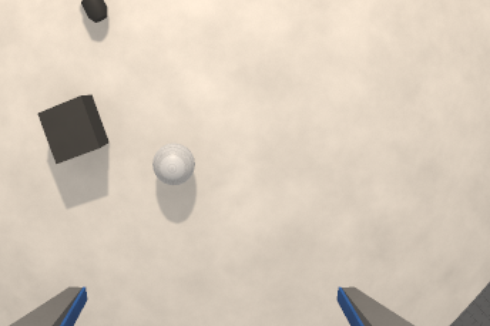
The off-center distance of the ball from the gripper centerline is 34 mm to the left.
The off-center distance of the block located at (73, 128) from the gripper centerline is 127 mm to the left.
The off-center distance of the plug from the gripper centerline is 112 mm to the left.
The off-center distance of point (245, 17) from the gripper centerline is 33 mm to the right.
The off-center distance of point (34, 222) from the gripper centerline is 193 mm to the left.
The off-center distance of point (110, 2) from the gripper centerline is 101 mm to the left.
